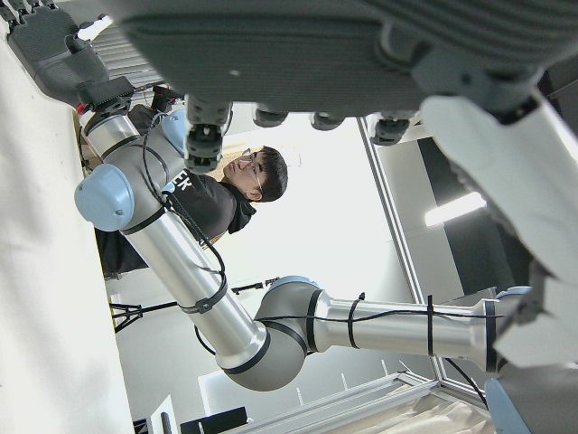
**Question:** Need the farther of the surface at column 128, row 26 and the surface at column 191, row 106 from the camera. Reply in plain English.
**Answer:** The farther one is the surface at column 191, row 106.

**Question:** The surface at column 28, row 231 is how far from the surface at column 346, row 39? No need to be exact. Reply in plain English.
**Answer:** roughly 80 centimetres

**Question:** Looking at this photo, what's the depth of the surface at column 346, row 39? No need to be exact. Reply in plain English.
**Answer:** 11 centimetres from the camera.

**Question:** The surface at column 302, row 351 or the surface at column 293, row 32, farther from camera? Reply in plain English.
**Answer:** The surface at column 302, row 351 is the more distant one.

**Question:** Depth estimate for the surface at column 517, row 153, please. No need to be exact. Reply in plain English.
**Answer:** The depth is 11 centimetres.

